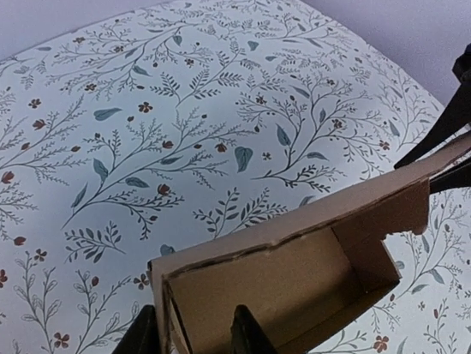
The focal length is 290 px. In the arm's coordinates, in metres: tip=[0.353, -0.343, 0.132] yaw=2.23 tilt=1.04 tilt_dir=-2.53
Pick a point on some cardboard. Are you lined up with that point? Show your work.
Cardboard: at (308, 269)
Where the gripper would land, going straight down: (180, 333)
Gap right in the picture ≈ 0.108 m
Gap up in the picture ≈ 0.050 m
Picture right, in the arm's axes = (cos(yaw), sin(yaw)) = (cos(2.23), sin(2.23)) = (-0.612, 0.790)
Picture up, in the arm's axes = (-sin(yaw), cos(yaw)) = (-0.790, -0.612)
Move = gap right · picture right + gap up · picture up = 0.108 · (-0.612, 0.790) + 0.050 · (-0.790, -0.612) = (-0.106, 0.055) m
Goal = tip + move = (0.353, -0.343) + (-0.106, 0.055) = (0.247, -0.288) m
Length of the move = √((-0.106)² + 0.055²) = 0.119 m
Lined up (within 0.02 m)? 0.119 ≥ 0.02, so no
